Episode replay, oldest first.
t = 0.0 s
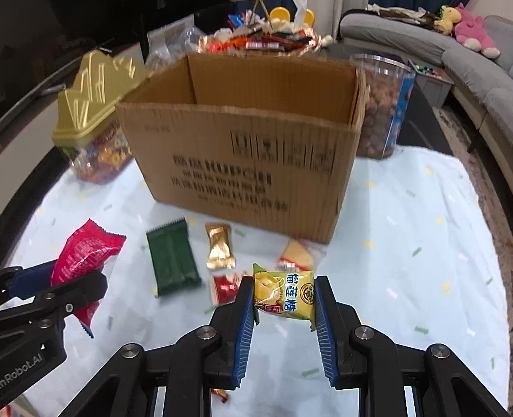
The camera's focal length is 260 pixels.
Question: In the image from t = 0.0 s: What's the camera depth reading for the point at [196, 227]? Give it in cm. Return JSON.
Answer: {"result_cm": 30.5}

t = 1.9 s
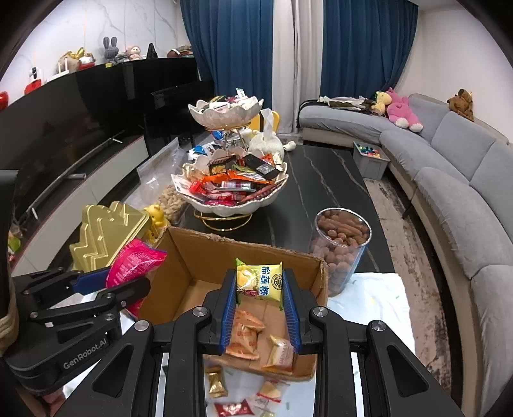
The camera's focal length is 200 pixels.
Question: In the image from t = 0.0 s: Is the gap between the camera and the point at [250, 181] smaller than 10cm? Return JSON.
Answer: {"result": false}

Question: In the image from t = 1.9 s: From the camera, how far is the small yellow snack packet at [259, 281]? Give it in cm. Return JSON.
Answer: {"result_cm": 10.9}

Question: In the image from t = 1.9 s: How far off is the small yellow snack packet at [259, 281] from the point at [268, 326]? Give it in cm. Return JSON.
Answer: {"result_cm": 23.4}

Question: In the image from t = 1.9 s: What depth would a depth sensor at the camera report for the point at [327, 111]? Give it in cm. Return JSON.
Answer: {"result_cm": 152.8}

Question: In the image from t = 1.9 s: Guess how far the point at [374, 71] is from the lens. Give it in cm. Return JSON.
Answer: {"result_cm": 157.5}

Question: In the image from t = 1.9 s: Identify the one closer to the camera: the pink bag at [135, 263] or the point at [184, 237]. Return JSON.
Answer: {"result": "pink bag at [135, 263]"}

